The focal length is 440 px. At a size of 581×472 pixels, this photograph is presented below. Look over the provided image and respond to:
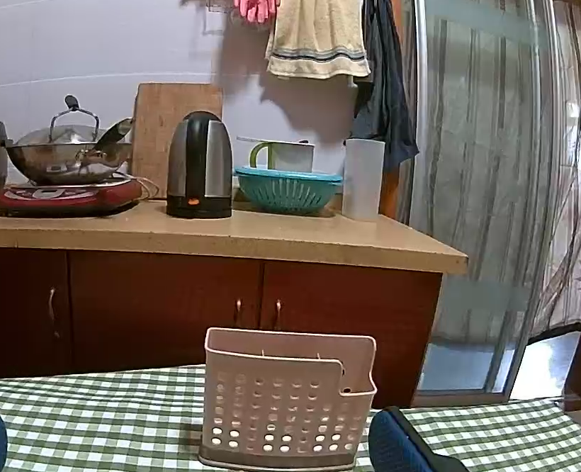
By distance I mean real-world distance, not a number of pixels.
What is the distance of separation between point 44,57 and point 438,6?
1.486 metres

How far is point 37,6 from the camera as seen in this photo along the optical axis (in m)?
1.108

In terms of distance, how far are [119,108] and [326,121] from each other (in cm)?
62.4

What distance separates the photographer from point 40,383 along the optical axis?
1.733ft

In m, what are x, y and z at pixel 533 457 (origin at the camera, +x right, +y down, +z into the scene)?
(0.358, 0.281, 0.484)

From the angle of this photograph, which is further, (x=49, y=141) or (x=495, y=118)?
(x=495, y=118)

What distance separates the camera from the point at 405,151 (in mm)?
1286

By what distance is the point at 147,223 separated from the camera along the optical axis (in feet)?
2.652

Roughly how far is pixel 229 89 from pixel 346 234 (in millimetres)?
640

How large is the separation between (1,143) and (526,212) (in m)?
1.888

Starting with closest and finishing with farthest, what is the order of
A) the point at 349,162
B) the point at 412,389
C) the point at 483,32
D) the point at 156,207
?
1. the point at 412,389
2. the point at 156,207
3. the point at 349,162
4. the point at 483,32

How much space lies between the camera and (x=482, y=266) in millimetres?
1767

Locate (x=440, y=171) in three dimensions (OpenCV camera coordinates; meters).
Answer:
(0.609, -0.267, 1.680)

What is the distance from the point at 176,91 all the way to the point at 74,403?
0.968 m

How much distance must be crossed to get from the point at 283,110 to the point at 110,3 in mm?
638

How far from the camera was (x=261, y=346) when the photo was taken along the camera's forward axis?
0.463m

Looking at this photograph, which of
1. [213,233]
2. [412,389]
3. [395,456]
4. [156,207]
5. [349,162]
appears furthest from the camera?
[349,162]

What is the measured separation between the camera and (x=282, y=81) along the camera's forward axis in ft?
4.179

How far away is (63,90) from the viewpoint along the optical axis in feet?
3.846

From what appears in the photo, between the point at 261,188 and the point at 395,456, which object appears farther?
the point at 261,188

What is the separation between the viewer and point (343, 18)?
3.842ft

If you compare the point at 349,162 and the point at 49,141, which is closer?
the point at 49,141

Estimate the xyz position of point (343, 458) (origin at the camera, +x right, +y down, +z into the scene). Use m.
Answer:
(0.070, 0.244, 0.446)
